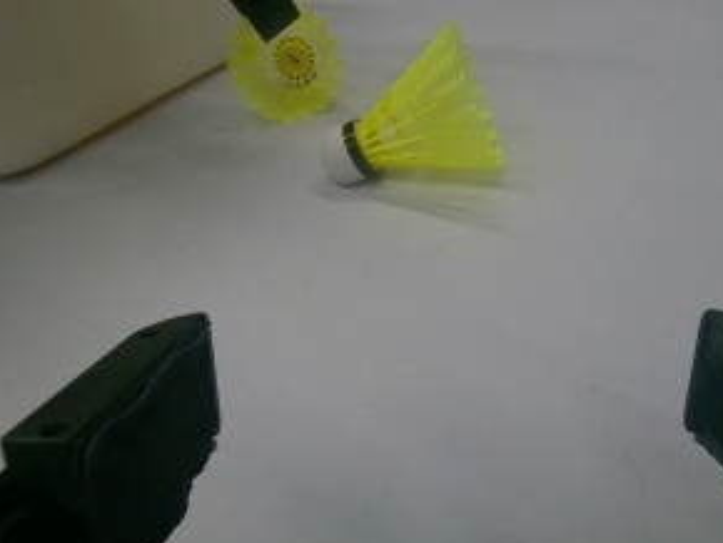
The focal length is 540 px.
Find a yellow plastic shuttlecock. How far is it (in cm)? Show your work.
Position in the image: (427, 130)
Endpoints: (322, 154), (481, 94)
Apparent size = √((481 − 322)² + (154 − 94)²) = 170 px
Actual size ≈ 7.7 cm
Depth = focal length × actual size / apparent size = 540 × 7.7 / 170 = 24.5 cm
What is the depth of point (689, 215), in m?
0.205
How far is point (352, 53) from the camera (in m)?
0.391
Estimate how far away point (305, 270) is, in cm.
22.0
